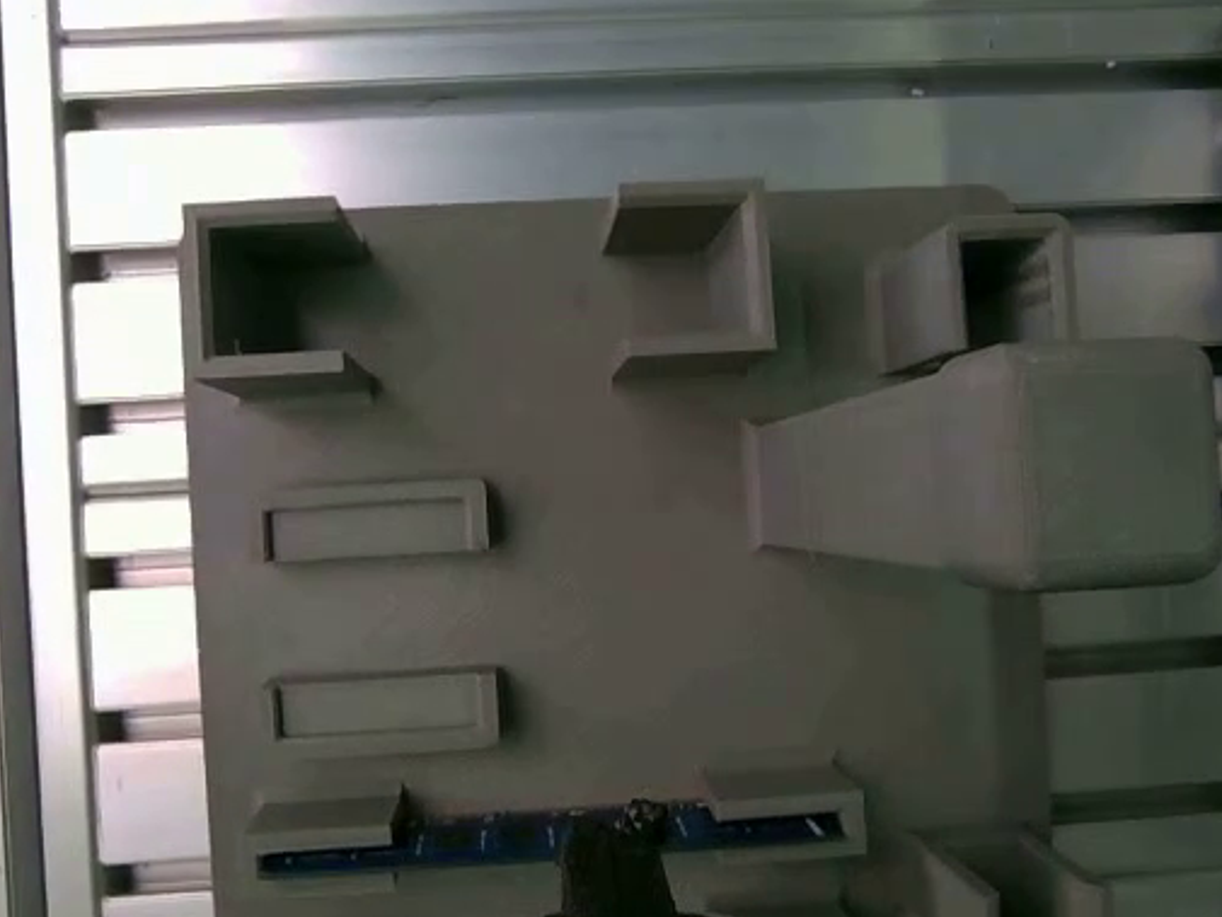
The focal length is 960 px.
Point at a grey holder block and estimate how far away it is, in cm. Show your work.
Position in the image: (1034, 468)
Endpoints: (979, 351), (986, 585)
Apparent span = √((986 - 979)² + (585 - 351)²) = 234 px
Actual span ≈ 2.8 cm
Distance from the camera = focal length · actual span / apparent span = 960 · 2.8 / 234 = 11.5 cm
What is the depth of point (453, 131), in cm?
25.0
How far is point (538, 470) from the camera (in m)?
0.242
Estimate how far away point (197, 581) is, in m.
0.239
